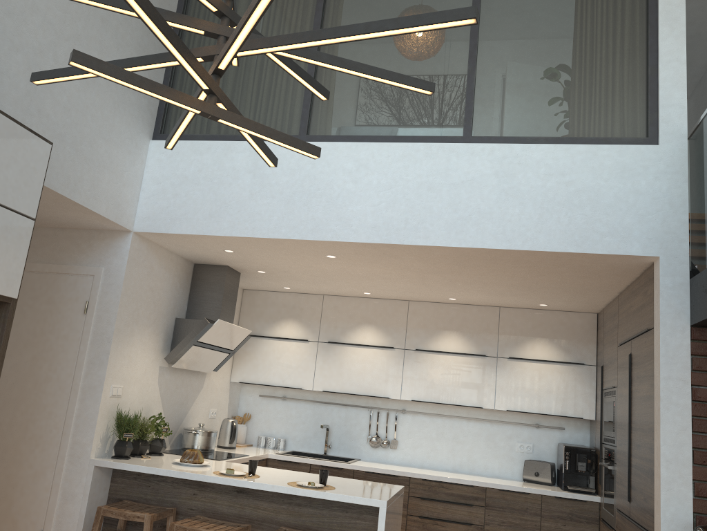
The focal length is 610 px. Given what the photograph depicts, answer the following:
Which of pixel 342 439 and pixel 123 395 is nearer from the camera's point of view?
pixel 123 395

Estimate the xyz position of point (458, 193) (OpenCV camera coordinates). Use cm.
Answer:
(67, -46, 392)

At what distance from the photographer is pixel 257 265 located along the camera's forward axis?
504 cm

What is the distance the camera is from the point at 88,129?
12.6 feet

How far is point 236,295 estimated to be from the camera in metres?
5.40

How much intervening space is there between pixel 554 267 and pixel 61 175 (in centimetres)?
315

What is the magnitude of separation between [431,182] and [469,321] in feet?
7.13

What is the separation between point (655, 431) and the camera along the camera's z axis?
3.46m

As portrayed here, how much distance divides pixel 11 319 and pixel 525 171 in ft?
9.80

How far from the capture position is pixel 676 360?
343cm

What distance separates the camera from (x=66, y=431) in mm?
4086

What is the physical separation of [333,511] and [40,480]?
6.43ft

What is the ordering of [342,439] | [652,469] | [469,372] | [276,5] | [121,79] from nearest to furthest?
[121,79], [652,469], [276,5], [469,372], [342,439]

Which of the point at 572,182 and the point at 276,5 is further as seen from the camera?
the point at 276,5

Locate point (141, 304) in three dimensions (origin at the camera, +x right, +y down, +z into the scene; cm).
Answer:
(-156, 29, 451)

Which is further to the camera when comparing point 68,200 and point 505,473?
point 505,473

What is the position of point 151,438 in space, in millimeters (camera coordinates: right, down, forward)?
(-1514, 1297, 4590)

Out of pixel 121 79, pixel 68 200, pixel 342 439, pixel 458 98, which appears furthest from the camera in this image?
pixel 342 439

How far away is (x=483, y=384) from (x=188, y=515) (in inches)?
112

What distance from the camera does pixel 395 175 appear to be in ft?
13.2

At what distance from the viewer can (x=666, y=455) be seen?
3329 millimetres

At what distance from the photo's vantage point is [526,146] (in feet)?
12.8

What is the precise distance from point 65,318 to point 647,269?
3905mm
